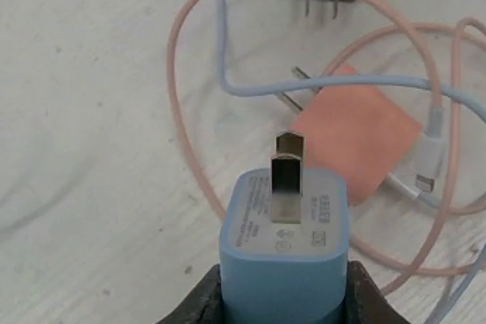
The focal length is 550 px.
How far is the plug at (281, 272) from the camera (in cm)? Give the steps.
Physical size: about 2.5 cm
Endpoints: (220, 272), (345, 272)
Apparent size = 345 - 220 = 125 px
Depth = focal length * physical size / apparent size = 550 * 2.5 / 125 = 11.0 cm
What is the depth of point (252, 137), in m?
0.24
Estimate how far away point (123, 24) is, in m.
0.24
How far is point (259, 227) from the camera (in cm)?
11.4
